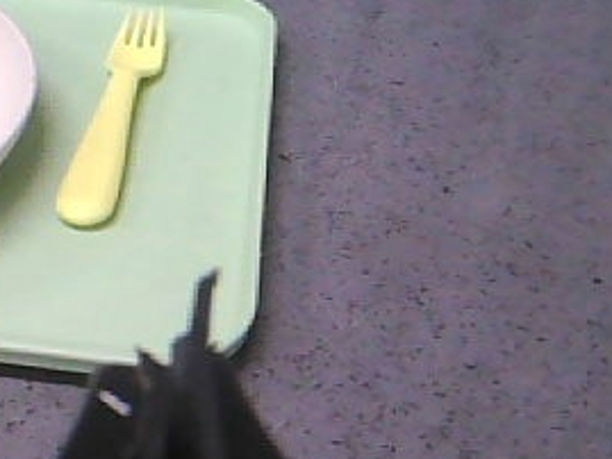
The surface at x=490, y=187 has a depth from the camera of 46.6cm.
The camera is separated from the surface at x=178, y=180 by 43.7cm.
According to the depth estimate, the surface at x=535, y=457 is 35.4cm from the camera.
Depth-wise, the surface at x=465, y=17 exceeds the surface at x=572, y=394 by 21.2cm.
